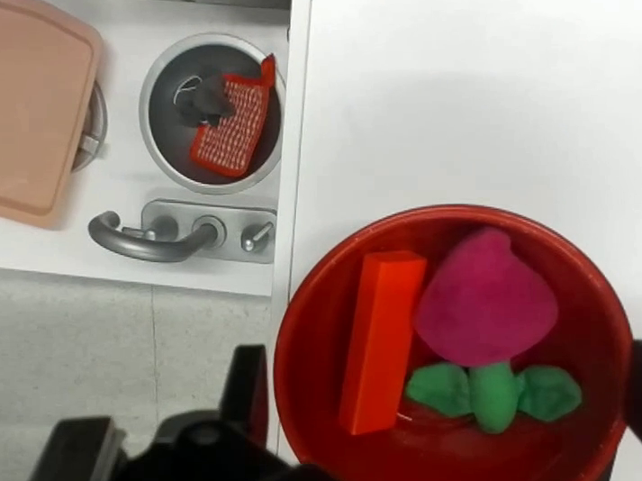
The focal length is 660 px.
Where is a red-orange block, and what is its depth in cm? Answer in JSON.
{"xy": [380, 343], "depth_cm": 31.8}
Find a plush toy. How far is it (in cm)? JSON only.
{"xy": [487, 320], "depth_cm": 30.3}
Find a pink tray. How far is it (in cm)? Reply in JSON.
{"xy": [15, 108], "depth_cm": 69.2}
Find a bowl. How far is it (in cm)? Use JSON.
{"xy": [475, 479], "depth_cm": 31.9}
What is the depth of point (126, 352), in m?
1.256
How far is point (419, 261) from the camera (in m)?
0.312
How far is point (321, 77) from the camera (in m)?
0.320
